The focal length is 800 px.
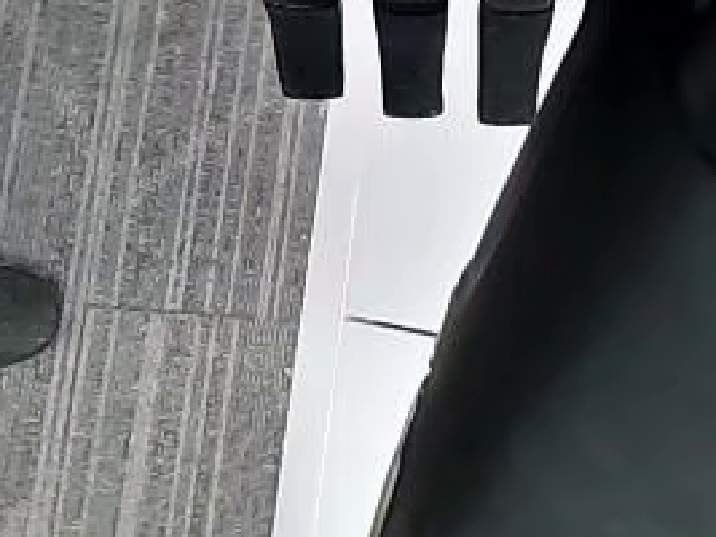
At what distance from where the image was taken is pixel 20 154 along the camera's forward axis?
569 mm

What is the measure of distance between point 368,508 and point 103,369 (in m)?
0.225

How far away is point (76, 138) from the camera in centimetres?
58.0

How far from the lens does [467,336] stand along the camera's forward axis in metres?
0.069

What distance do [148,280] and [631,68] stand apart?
579mm

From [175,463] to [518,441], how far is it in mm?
584

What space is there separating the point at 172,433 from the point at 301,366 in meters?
0.101

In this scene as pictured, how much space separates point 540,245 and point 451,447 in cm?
2.2

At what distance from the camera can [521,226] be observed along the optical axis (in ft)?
0.201

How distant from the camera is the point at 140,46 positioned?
59.1 centimetres

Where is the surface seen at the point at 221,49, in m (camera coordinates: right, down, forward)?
(-0.104, -0.168, 0.610)

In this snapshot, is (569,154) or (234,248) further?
(234,248)

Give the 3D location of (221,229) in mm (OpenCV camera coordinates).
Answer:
(-102, -31, 619)

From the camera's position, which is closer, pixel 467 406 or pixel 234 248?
pixel 467 406

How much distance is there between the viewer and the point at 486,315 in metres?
0.066

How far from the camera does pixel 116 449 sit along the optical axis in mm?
603

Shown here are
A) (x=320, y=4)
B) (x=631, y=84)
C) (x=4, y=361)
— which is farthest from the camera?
(x=4, y=361)

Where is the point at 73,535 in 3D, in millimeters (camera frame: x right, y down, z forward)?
(-190, 178, 597)

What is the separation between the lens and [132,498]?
60.9 centimetres

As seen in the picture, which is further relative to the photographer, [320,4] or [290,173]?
[290,173]

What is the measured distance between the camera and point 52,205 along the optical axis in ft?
1.896

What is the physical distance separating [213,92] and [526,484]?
1.897ft

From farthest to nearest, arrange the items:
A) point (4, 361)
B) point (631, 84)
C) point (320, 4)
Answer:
point (4, 361) → point (320, 4) → point (631, 84)
